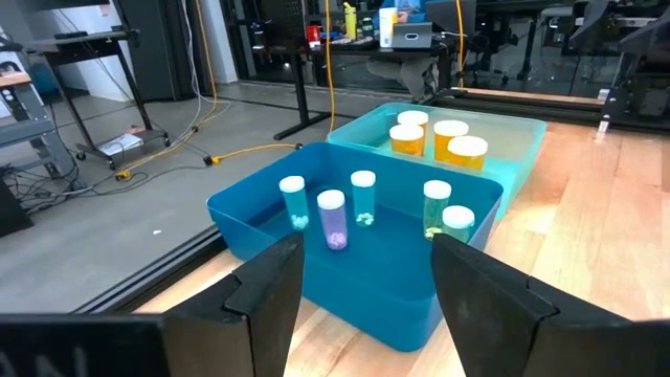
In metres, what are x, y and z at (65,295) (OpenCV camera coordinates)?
(-1.319, 0.501, 1.620)

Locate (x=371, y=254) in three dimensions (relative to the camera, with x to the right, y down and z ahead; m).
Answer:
(0.035, 0.067, 0.362)

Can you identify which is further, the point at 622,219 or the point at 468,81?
the point at 468,81

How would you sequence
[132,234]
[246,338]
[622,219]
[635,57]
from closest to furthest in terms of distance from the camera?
[246,338]
[622,219]
[635,57]
[132,234]

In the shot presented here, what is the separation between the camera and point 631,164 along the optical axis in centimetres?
47.3

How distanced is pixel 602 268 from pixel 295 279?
1.135 feet

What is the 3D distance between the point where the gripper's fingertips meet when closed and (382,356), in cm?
19.0

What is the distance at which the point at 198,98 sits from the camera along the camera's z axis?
473.2cm

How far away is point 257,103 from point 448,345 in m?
4.39

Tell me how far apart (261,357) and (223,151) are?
312.7 centimetres

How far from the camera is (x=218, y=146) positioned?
3116 mm

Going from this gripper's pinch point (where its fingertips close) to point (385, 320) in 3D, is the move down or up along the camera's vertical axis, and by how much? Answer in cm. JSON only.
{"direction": "down", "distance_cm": 7.6}

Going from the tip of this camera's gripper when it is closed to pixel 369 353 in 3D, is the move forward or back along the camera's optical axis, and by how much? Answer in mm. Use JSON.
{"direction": "forward", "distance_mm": 156}

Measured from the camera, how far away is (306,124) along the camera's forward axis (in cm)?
333.3

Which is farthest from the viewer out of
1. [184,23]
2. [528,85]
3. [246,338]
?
[184,23]

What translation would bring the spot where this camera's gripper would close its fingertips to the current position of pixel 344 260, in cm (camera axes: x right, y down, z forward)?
(-0.3, 5.3, 25.0)

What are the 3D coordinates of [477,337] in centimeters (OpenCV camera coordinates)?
(3.2, 3.3, 7.7)

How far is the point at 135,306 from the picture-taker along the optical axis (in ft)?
1.06

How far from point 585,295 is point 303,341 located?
0.809 feet

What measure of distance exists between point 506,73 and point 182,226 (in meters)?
3.40

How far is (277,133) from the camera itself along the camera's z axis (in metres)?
3.28

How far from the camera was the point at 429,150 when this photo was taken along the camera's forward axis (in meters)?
0.57

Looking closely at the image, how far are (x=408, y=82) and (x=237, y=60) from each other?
3759mm

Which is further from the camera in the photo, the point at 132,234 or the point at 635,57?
the point at 132,234

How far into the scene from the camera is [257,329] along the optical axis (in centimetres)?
6.5

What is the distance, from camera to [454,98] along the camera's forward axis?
75.4cm

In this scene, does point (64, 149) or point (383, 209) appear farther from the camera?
point (64, 149)
